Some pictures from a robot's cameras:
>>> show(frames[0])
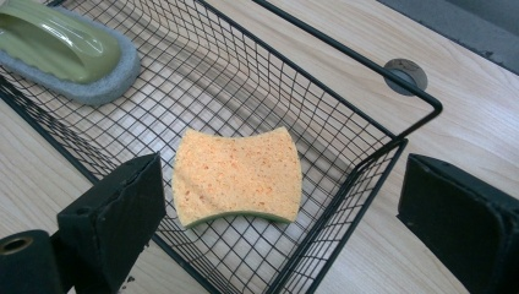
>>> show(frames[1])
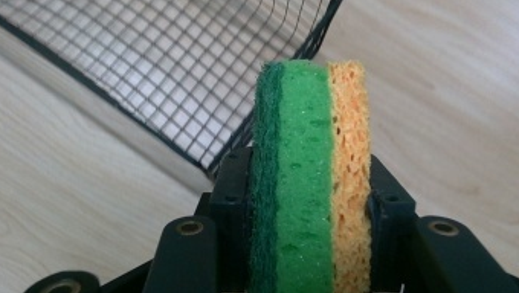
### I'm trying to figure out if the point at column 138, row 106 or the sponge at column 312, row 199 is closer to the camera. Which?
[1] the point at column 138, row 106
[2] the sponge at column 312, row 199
[2]

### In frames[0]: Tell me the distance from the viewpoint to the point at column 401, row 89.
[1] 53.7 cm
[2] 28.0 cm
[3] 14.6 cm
[2]

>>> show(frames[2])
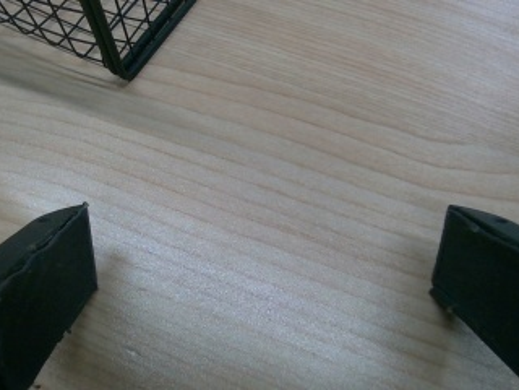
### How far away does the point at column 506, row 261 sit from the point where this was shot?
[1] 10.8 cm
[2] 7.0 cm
[2]

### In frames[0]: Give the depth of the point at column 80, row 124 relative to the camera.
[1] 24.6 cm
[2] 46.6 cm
[1]

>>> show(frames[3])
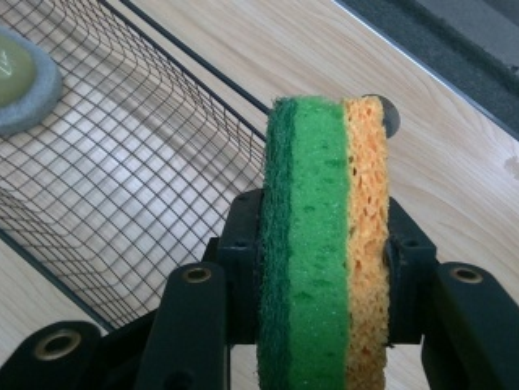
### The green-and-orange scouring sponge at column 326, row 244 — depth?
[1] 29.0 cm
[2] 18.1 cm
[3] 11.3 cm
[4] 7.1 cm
[4]

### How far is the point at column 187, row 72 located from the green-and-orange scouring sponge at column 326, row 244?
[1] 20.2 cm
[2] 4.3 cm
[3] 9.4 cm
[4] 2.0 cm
[1]

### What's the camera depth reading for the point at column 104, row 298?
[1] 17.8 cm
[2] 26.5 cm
[2]

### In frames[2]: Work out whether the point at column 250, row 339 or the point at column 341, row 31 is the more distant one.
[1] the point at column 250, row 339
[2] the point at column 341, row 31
[2]

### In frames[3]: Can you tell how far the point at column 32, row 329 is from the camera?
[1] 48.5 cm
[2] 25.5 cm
[2]

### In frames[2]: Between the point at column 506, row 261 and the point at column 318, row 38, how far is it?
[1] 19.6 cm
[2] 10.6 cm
[2]

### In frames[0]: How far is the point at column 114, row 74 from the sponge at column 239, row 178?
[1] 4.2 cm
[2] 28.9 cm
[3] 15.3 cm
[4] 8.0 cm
[3]

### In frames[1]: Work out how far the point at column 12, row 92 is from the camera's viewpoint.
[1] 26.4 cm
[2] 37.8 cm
[1]

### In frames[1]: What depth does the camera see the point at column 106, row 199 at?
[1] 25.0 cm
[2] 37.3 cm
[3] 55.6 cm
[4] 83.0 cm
[1]

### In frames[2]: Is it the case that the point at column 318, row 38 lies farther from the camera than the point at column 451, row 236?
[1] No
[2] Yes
[2]

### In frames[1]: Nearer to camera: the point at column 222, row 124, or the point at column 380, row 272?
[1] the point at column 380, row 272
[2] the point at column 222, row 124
[1]

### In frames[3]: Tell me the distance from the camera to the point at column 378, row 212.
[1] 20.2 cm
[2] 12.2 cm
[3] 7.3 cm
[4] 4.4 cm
[3]

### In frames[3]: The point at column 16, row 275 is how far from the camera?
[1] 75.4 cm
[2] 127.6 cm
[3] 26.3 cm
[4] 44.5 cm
[3]

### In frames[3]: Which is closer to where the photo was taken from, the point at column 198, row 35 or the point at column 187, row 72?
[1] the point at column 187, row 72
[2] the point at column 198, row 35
[1]

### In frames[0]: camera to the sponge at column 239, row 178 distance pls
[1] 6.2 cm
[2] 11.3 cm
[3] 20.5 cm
[3]

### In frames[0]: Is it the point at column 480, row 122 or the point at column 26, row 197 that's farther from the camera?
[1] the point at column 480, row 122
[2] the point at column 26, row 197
[1]

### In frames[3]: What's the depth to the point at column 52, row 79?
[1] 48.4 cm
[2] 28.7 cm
[2]

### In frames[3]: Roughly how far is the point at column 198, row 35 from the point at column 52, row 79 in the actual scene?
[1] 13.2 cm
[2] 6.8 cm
[1]

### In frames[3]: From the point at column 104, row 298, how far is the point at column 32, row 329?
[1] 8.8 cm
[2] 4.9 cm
[2]

